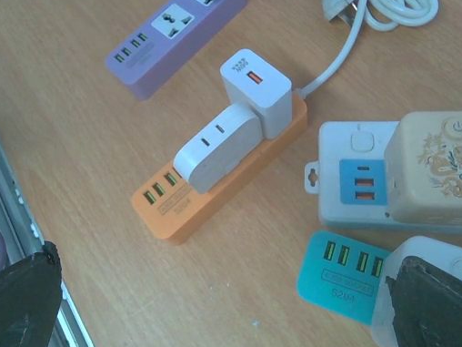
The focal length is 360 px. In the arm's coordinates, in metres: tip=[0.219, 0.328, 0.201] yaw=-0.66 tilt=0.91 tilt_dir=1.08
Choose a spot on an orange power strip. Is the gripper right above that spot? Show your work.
Orange power strip: at (170, 207)
Spot straight below the gripper: (279, 301)
Error right in the picture ≈ -0.077 m
Error up in the picture ≈ 0.067 m
Picture right, in the arm's axes = (cos(yaw), sin(yaw)) = (cos(-0.66), sin(-0.66)) = (0.790, -0.613)
Picture up, in the arm's axes = (-sin(yaw), cos(yaw)) = (0.613, 0.790)
Move = error right * picture right + error up * picture up = -0.077 * (0.790, -0.613) + 0.067 * (0.613, 0.790) = (-0.020, 0.100) m
Goal = tip + move = (0.219, 0.328) + (-0.020, 0.100) = (0.199, 0.428) m
Distance to move = sqrt((-0.020)^2 + 0.100^2) = 0.102 m
Lined up (within 0.02 m)? 0.102 >= 0.02, so no
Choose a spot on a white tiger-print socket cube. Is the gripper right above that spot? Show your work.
White tiger-print socket cube: at (451, 161)
Spot straight below the gripper: (279, 301)
Error right in the picture ≈ 0.103 m
Error up in the picture ≈ 0.066 m
Picture right, in the arm's axes = (cos(yaw), sin(yaw)) = (cos(-0.66), sin(-0.66)) = (0.790, -0.613)
Picture up, in the arm's axes = (-sin(yaw), cos(yaw)) = (0.613, 0.790)
Move = error right * picture right + error up * picture up = 0.103 * (0.790, -0.613) + 0.066 * (0.613, 0.790) = (0.122, -0.011) m
Goal = tip + move = (0.219, 0.328) + (0.122, -0.011) = (0.341, 0.317) m
Distance to move = sqrt(0.122^2 + (-0.011)^2) = 0.122 m
Lined up (within 0.02 m)? 0.122 >= 0.02, so no
